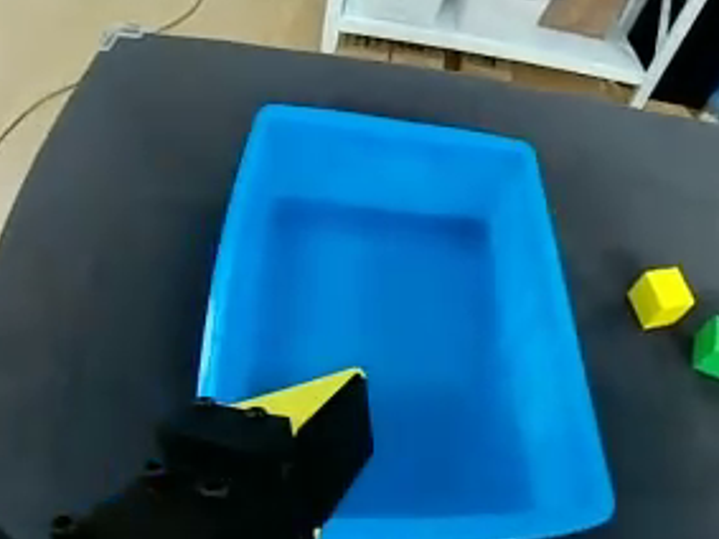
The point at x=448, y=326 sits 31.4 cm from the camera.
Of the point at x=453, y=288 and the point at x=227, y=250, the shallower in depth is the point at x=227, y=250.
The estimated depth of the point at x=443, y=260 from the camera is 34.0 cm.
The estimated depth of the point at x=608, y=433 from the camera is 28.4 cm.
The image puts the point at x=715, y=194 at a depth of 41.2 cm.
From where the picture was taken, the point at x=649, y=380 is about 30.5 cm away.
